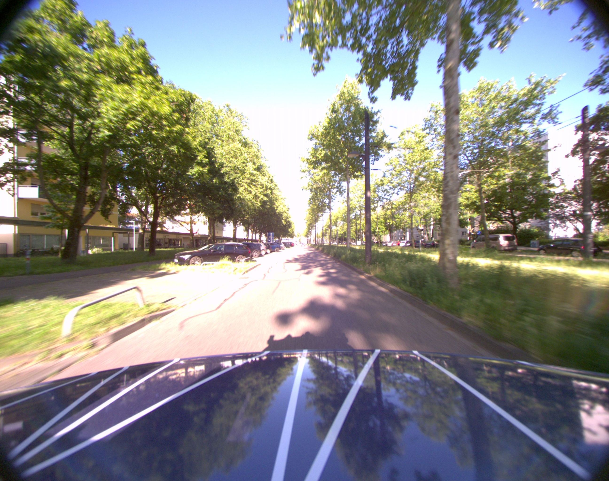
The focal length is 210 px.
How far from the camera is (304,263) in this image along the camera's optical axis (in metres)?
16.1

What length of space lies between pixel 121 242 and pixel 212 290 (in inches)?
1569

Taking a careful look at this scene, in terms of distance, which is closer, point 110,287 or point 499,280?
point 499,280

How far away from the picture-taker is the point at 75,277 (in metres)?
8.81

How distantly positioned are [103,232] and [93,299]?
1347 inches

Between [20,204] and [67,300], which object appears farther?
[20,204]

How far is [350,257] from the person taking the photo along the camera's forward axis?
12.8 meters

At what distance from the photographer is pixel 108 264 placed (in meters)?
12.7

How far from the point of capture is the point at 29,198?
2146 centimetres

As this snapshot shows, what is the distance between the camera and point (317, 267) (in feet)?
44.9

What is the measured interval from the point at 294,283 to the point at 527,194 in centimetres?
2963

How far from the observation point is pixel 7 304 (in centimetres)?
486

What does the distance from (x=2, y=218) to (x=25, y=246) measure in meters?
6.75

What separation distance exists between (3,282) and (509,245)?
36811 millimetres

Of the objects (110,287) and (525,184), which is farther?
(525,184)

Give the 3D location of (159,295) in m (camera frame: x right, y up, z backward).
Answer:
(-4.56, -1.63, -6.68)

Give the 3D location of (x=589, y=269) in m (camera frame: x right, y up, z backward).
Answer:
(12.10, -1.15, -9.11)

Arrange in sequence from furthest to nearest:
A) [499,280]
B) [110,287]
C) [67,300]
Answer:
[110,287]
[67,300]
[499,280]

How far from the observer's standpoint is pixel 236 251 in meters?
14.3

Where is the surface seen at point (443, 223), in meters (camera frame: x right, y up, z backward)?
(3.39, 0.49, -5.27)

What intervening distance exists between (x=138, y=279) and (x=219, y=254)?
502 centimetres

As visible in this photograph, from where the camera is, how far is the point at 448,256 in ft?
16.7

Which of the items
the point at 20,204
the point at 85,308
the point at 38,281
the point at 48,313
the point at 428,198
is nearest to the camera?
the point at 48,313
